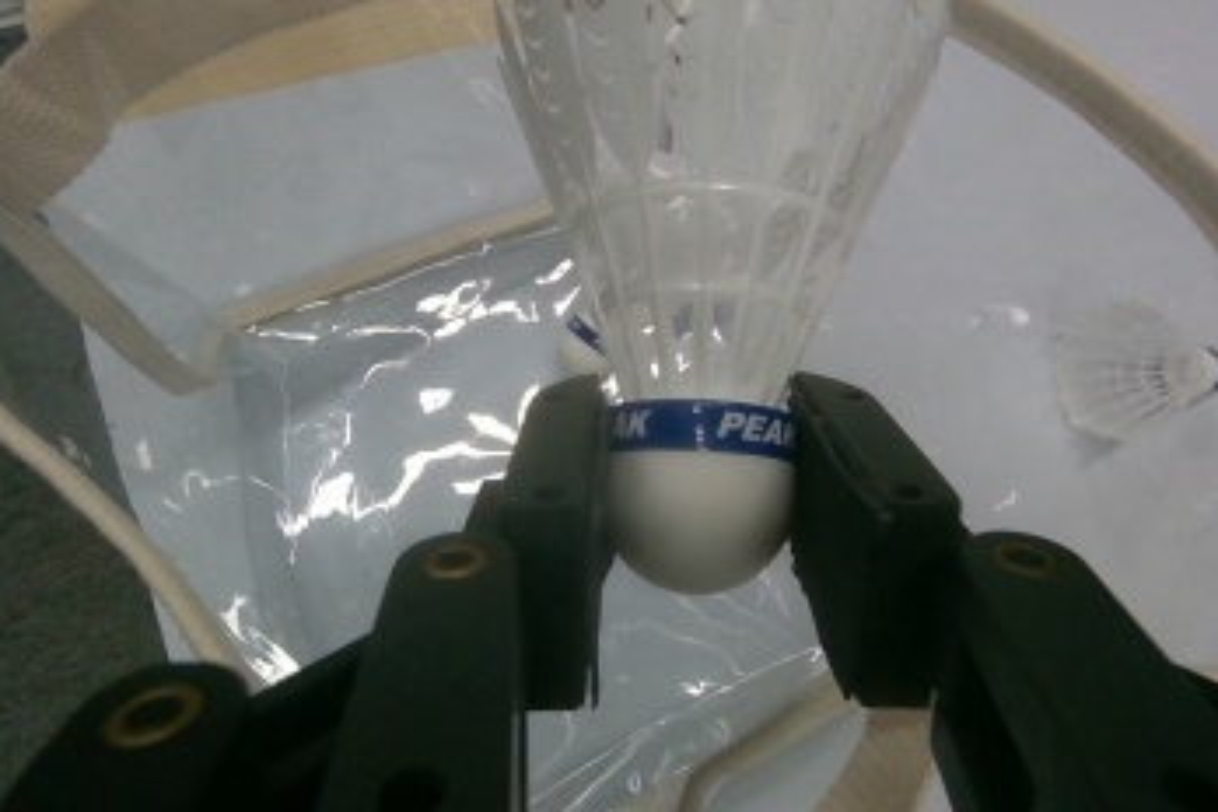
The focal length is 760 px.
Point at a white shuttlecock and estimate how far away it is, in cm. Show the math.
Pixel: (1135, 376)
Edge pixels: (1104, 307), (1162, 419)
Size in pixels = √((1162 - 1104)² + (419 - 307)²) = 126 px
Real size ≈ 6.1 cm
Distance = focal length × real size / size in pixels = 760 × 6.1 / 126 = 36.8 cm
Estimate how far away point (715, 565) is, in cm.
8.9
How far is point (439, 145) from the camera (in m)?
0.34
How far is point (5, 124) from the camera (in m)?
0.16
